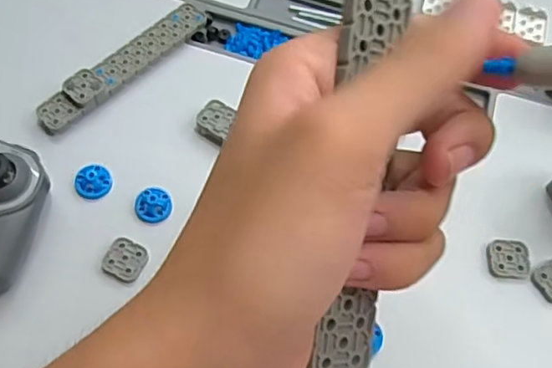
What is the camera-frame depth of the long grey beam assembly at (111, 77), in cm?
43.9
